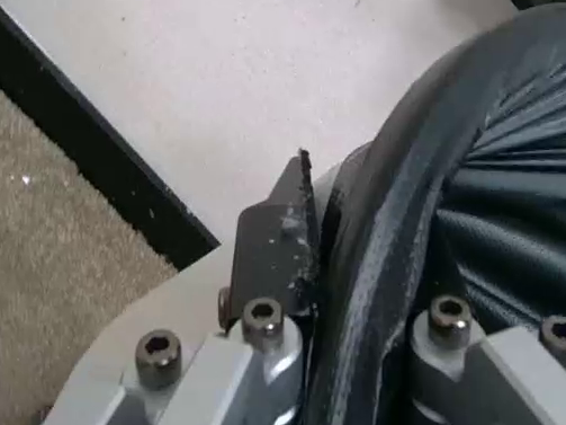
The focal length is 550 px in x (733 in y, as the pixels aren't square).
Q: how far away is the point at (330, 82) from the camera in this shot
A: approximately 0.478 metres
Q: Estimate how far from the lens the point at (344, 42) is.
A: approximately 0.458 metres
Q: Quick one: depth of the point at (16, 21)?
A: approximately 0.480 metres
Q: need distance the point at (16, 21) to the point at (330, 82)
A: approximately 0.284 metres
Q: How far away from the viewer does the point at (5, 355) sit?
A: approximately 0.427 metres
Q: How far does the camera sit from the point at (45, 399)?
A: approximately 0.438 metres
